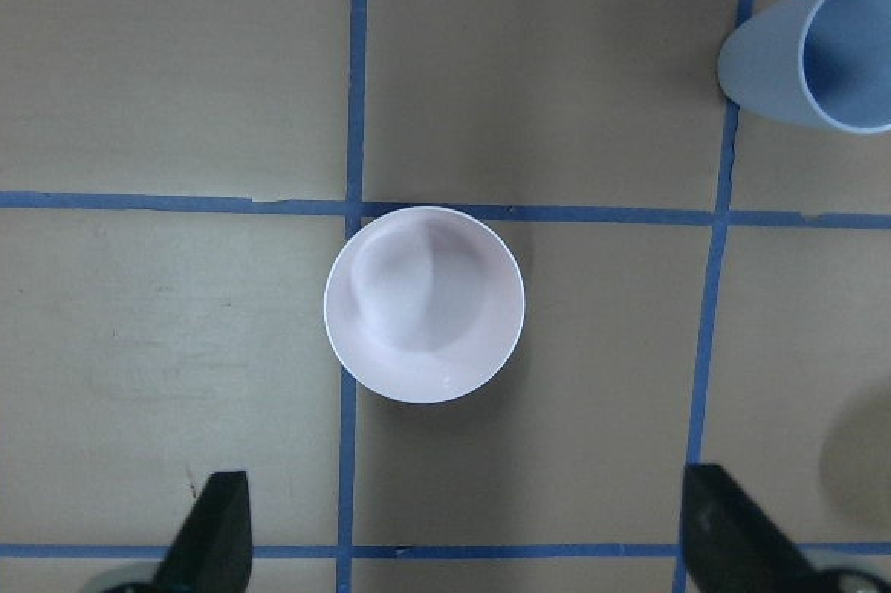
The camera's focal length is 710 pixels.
[INFO] end effector lateral offset to the cup at pixel column 835, row 66: 9.4 in to the right
[INFO] Wrist image vertical direction from the gripper's centerline for the cup at pixel column 835, row 66: up
[INFO] TCP approach offset of the cup at pixel column 835, row 66: 10.8 in
